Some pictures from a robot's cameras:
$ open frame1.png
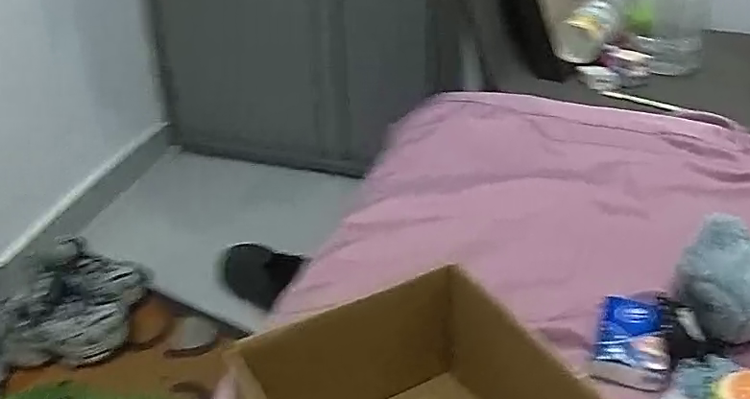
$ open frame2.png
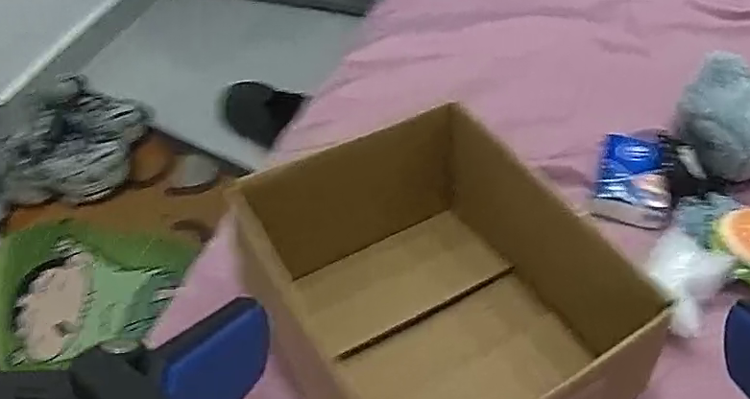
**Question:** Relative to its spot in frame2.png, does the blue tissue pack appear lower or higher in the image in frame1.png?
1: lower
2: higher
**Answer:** 1: lower

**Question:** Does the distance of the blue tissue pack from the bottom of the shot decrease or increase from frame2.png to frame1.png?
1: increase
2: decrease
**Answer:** 2: decrease

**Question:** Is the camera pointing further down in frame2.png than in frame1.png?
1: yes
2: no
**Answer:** 1: yes

